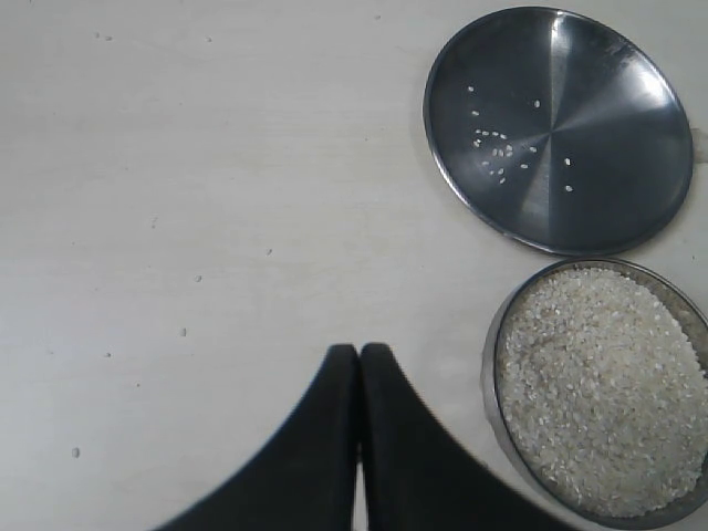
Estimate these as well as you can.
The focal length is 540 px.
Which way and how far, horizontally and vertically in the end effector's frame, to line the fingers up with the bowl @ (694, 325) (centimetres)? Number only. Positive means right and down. 19.6, 8.6
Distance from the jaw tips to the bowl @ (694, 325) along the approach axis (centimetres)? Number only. 18.0
